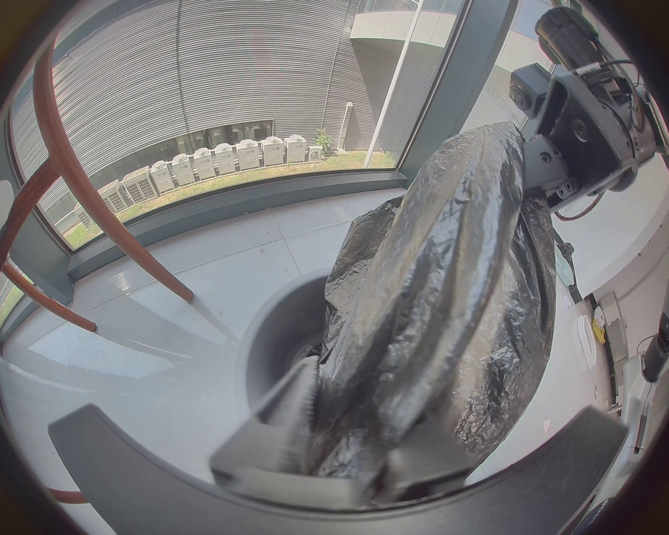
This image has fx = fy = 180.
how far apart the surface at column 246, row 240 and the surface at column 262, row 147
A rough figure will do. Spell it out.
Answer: twenty-nine centimetres
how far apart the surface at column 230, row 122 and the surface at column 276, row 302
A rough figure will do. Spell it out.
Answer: fifty-two centimetres
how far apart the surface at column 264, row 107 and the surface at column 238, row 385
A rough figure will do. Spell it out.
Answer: sixty centimetres
